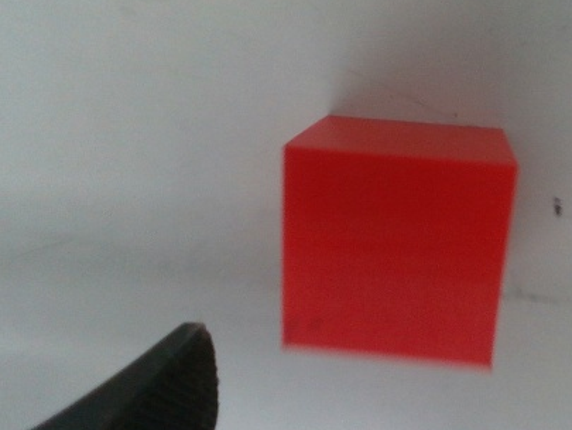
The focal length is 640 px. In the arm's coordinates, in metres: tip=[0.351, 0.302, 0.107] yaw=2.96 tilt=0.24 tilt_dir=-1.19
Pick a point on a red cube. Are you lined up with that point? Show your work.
Red cube: at (396, 242)
Going straight down, the gripper lands at: (411, 335)
Gap right in the picture ≈ -0.003 m
Gap up in the picture ≈ 0.022 m
Picture right, in the arm's axes = (cos(yaw), sin(yaw)) = (cos(2.96), sin(2.96)) = (-0.984, 0.181)
Picture up, in the arm's axes = (-sin(yaw), cos(yaw)) = (-0.181, -0.984)
Move = gap right × picture right + gap up × picture up = -0.003 × (-0.984, 0.181) + 0.022 × (-0.181, -0.984) = (-0.001, -0.022) m
New position = tip + move = (0.351, 0.302) + (-0.001, -0.022) = (0.350, 0.280) m
Distance to move = √((-0.001)² + (-0.022)²) = 0.022 m
Lined up (within 0.02 m)? 0.022 ≥ 0.02, so no
